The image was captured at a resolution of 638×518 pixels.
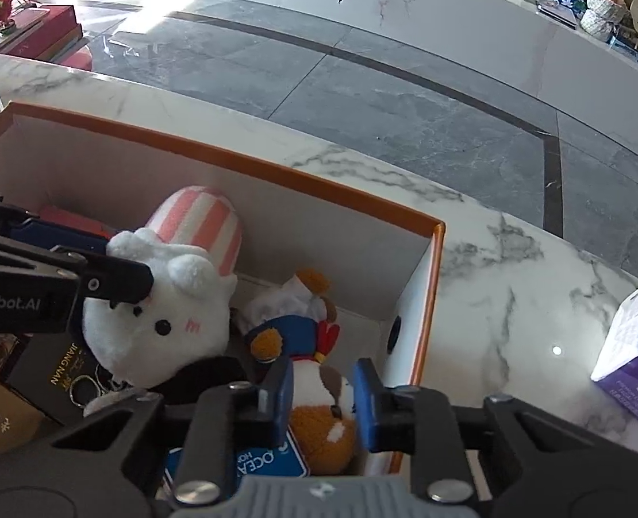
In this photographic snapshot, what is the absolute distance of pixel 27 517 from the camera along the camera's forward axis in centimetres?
4.3

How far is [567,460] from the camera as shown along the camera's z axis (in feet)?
0.191

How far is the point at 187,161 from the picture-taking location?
247 mm

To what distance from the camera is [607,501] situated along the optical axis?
46 millimetres

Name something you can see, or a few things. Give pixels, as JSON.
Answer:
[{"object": "box", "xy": [275, 172]}, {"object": "bunny", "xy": [160, 316]}, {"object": "blue card", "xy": [264, 459]}]

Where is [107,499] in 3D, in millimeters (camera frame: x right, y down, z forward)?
(-32, 36, 51)

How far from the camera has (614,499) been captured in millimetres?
46

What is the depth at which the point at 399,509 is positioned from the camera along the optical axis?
0.052 meters

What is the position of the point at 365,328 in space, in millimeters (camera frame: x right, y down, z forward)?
(32, 49, 296)

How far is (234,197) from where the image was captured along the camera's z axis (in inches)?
10.21

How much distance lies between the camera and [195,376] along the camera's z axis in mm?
199
